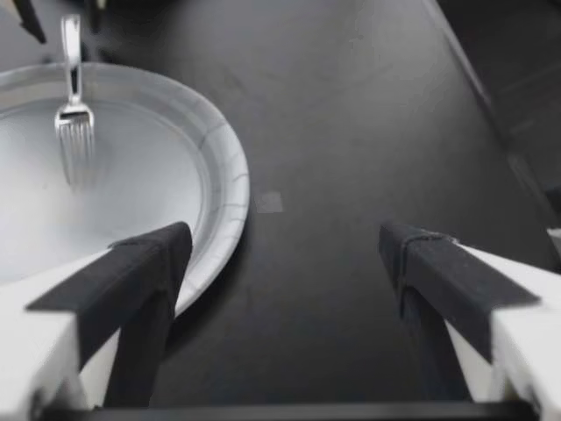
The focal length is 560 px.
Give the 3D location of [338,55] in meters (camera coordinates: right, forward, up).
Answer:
(0.036, 0.494, 0.134)

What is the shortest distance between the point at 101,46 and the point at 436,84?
0.287 metres

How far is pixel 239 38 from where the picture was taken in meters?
0.495

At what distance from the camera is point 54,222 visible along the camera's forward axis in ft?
1.187

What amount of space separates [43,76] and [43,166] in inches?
3.36

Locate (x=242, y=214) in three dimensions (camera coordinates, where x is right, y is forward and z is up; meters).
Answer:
(-0.036, 0.367, -0.005)

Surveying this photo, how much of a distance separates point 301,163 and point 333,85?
9.3cm

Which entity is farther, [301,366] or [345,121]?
[345,121]

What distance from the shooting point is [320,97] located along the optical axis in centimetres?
46.0

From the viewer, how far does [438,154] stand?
1.429 feet

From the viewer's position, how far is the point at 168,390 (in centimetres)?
31.0

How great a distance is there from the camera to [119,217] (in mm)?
367

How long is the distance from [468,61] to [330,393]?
0.336m

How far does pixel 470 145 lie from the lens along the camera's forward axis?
1.461ft

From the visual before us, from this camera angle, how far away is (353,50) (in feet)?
1.643

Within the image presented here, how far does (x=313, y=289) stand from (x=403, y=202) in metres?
0.100

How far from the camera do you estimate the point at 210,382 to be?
31.4 centimetres

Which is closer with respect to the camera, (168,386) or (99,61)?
(168,386)

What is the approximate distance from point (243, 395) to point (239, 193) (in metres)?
0.131

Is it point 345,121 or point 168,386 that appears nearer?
point 168,386

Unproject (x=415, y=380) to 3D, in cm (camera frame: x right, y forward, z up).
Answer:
(6.9, 32.7, -10.1)
